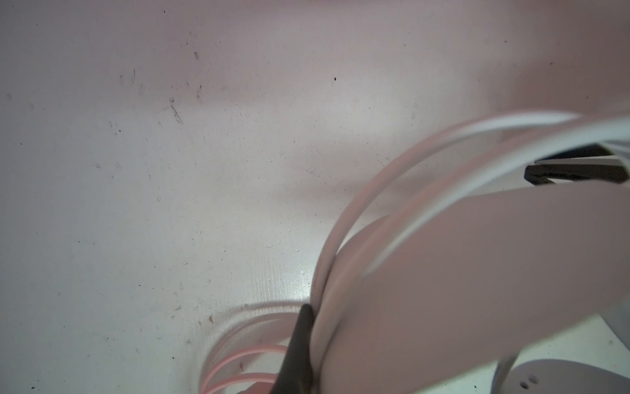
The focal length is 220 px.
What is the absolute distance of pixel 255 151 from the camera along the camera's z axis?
21.6cm

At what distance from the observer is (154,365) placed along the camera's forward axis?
24.0 centimetres

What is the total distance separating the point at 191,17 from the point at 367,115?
7.07 inches

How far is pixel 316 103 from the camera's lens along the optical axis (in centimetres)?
21.4

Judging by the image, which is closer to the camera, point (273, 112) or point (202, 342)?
point (273, 112)

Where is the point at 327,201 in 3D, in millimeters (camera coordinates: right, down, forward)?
(12, 7, 229)

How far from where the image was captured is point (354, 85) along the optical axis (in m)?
0.215

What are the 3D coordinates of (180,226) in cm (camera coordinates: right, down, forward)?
(-13.6, 3.1, 22.1)

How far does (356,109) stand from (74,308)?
1.121ft

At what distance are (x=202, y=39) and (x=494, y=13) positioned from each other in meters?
0.280

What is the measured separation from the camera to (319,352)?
0.226 feet

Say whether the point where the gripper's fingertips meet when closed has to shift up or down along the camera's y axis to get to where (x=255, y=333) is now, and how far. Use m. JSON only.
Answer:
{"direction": "down", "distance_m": 0.094}

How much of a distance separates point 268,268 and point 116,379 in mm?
201

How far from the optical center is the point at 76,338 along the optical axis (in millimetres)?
229

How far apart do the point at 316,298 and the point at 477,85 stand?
0.257 m

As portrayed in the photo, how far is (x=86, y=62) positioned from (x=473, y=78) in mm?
364

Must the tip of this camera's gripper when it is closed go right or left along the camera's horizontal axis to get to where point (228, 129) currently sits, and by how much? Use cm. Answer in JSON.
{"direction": "left", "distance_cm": 8.3}

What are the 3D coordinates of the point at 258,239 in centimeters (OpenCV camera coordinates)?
(-6.0, 4.4, 22.9)

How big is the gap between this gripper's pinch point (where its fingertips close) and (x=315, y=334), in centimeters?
2.4

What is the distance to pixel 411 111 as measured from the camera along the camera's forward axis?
223 millimetres

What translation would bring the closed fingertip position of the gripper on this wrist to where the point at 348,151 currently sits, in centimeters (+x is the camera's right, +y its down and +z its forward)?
(3.4, -9.1, 12.9)

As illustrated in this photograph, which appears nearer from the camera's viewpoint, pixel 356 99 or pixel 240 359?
pixel 356 99

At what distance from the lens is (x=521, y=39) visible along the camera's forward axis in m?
0.221

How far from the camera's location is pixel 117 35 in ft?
0.634

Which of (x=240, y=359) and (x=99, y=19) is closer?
(x=99, y=19)
